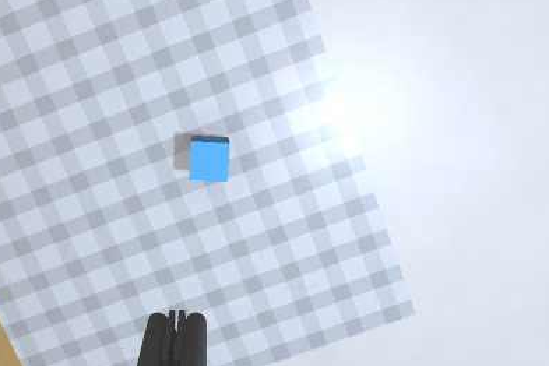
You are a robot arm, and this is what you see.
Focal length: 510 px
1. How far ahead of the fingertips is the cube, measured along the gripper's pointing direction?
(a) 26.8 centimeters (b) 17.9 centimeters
(a)
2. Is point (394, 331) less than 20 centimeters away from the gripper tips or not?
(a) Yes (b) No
(b)
